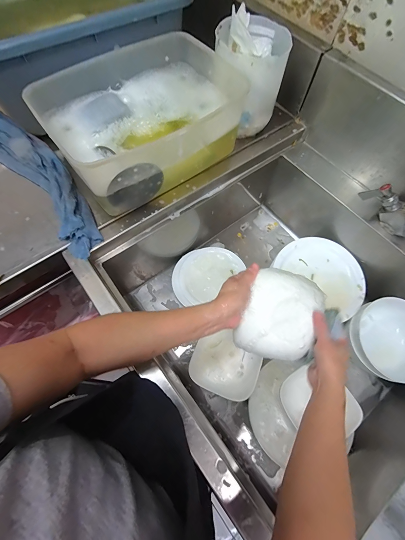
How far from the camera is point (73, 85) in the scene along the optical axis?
492 millimetres

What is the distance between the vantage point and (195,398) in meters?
0.591

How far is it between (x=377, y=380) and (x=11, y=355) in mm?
755

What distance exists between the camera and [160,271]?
0.728 meters

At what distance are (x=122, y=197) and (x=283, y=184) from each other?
1.750 ft

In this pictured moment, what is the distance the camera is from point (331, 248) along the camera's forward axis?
0.649 m

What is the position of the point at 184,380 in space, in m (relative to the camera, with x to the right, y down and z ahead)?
(-0.045, 0.274, 0.614)

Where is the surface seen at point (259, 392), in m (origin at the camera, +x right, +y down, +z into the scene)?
(0.132, 0.283, 0.574)

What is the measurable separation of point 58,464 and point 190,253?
575 millimetres

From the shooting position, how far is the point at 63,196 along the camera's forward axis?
519 millimetres

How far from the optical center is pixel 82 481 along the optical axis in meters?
0.190

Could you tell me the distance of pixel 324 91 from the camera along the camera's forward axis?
22.46 inches

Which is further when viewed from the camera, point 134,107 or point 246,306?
point 134,107

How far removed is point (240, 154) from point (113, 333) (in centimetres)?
51.2

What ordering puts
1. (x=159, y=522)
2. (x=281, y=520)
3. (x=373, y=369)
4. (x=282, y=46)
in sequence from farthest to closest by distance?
(x=373, y=369)
(x=282, y=46)
(x=281, y=520)
(x=159, y=522)

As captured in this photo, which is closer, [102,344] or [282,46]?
[102,344]

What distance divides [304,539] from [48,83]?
76.3 cm

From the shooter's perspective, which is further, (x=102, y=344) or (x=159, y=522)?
(x=102, y=344)

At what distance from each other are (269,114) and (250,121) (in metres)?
0.055

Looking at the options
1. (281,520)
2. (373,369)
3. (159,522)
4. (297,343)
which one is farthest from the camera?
(373,369)

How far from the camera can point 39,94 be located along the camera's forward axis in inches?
18.30

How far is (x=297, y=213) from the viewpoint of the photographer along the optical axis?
0.797 m

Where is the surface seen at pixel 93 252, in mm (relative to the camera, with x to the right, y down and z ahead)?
(-220, -36, 502)
